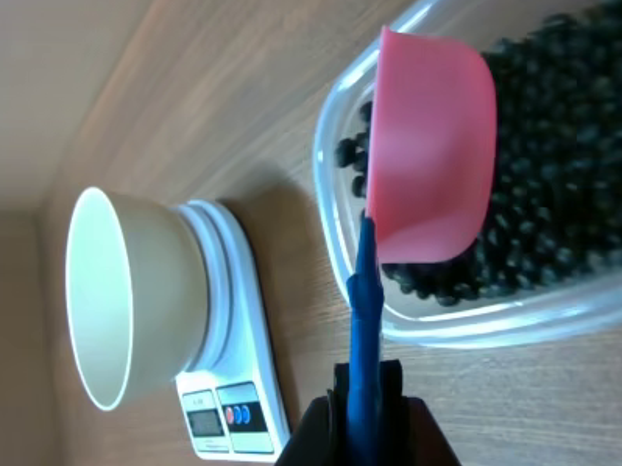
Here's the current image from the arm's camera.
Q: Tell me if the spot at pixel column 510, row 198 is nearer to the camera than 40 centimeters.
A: Yep
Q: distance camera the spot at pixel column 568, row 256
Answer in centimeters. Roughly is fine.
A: 17 centimeters
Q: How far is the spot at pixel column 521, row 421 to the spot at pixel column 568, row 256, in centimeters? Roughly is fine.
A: 10 centimeters
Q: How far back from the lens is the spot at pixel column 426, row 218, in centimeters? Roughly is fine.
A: 14 centimeters
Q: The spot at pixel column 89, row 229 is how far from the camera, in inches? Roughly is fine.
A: 18 inches
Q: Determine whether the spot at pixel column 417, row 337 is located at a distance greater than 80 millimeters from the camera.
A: Yep
